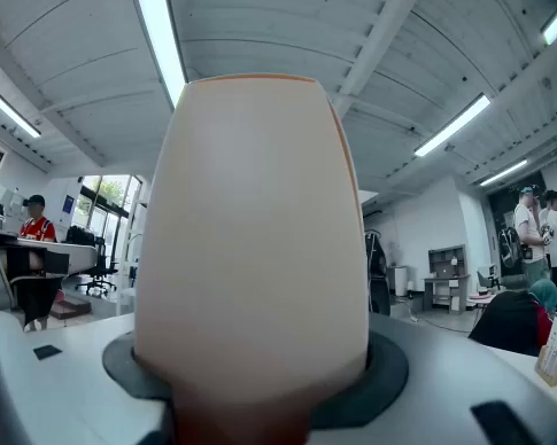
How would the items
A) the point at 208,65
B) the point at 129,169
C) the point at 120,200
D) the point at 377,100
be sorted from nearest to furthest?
the point at 208,65 < the point at 377,100 < the point at 129,169 < the point at 120,200

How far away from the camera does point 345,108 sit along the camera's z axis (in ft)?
5.341

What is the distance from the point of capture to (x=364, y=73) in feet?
3.993

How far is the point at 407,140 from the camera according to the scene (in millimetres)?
2259

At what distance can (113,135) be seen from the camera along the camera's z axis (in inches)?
67.46

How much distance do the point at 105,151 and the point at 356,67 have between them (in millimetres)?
3783

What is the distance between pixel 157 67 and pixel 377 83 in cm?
208.4

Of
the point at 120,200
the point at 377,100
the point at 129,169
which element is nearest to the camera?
the point at 377,100

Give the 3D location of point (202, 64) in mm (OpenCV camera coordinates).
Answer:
(-662, -1498, 1177)

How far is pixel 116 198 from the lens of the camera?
14.801 feet

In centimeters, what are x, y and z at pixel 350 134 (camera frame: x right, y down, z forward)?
(104.6, -121.5, 224.4)

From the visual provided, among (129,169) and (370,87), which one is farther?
(129,169)

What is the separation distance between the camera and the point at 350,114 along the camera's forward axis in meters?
1.887

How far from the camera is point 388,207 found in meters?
4.559

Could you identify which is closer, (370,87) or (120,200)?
(370,87)

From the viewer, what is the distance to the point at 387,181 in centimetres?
339.1

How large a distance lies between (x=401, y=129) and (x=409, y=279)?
350.6cm

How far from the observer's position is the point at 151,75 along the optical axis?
1.090 m

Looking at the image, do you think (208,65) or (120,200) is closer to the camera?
(208,65)

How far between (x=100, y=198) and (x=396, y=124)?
7.302 meters

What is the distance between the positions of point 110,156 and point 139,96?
1.665m

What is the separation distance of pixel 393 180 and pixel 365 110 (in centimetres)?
197.3

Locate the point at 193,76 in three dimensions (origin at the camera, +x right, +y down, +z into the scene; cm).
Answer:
(-79.8, -146.9, 127.1)
